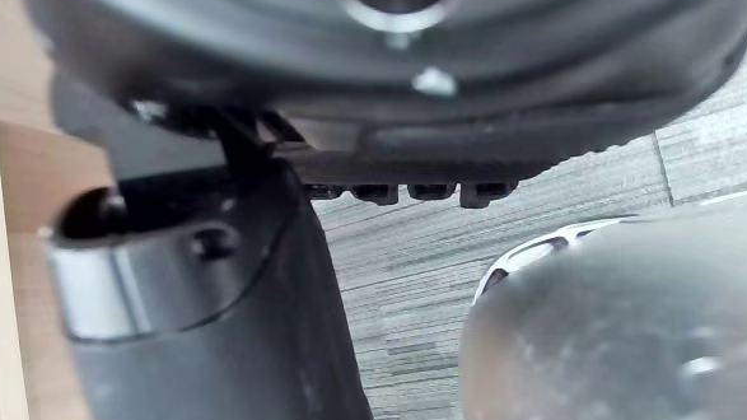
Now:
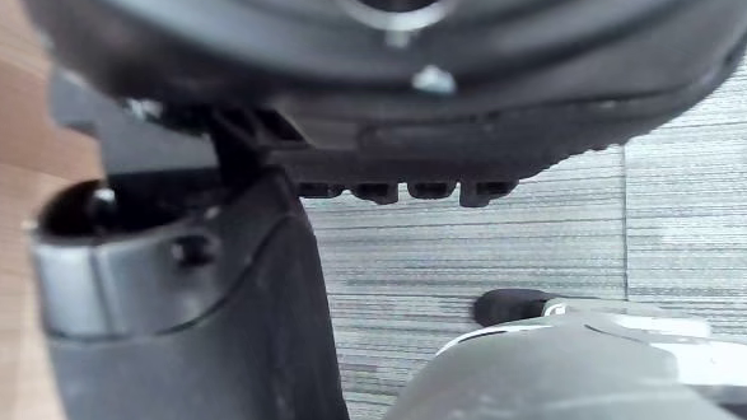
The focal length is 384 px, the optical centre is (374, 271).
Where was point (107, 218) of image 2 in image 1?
on the gripper
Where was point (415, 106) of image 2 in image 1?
on the gripper
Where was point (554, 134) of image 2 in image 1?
on the gripper
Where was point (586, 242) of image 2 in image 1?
[618, 165]
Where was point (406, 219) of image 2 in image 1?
hidden
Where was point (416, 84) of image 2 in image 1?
on the gripper
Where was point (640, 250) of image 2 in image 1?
[678, 157]
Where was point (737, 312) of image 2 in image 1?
out of view
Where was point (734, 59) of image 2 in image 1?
on the gripper
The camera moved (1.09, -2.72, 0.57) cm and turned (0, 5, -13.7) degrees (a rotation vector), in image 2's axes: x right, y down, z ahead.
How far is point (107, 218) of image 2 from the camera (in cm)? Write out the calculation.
Match in image 1: it moves with the camera, so can't triangulate
Estimated depth ≈ 5.4 cm
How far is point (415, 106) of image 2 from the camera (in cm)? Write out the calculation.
Match in image 1: it moves with the camera, so can't triangulate
Estimated depth ≈ 5.1 cm
